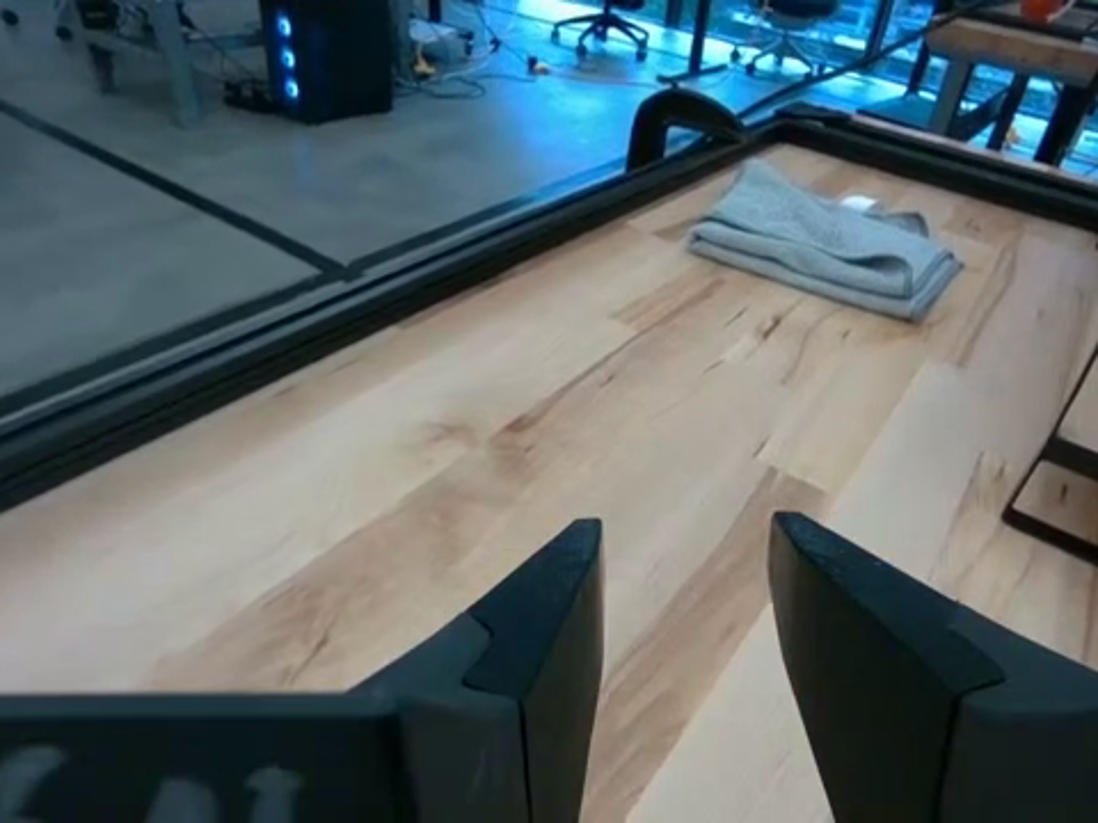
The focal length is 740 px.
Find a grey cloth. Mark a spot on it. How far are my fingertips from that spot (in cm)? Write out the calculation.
Where the fingertips would meet: pixel (684, 548), depth ~ 11.0 cm
Grey cloth: pixel (865, 259), depth ~ 46.0 cm
Ahead = object depth - fingertip depth = 46.0 - 11.0 = 35.0 cm
Right of the fingertips ~ 14.5 cm
Down from the fingertips ~ -11.9 cm
Straight-line distance = sqrt(ahead**2 + right**2 + down**2) = sqrt(35.0**2 + 14.5**2 + (-11.9)**2) = 39.7 cm
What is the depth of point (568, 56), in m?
4.643
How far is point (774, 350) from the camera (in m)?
0.399
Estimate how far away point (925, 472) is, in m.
0.327
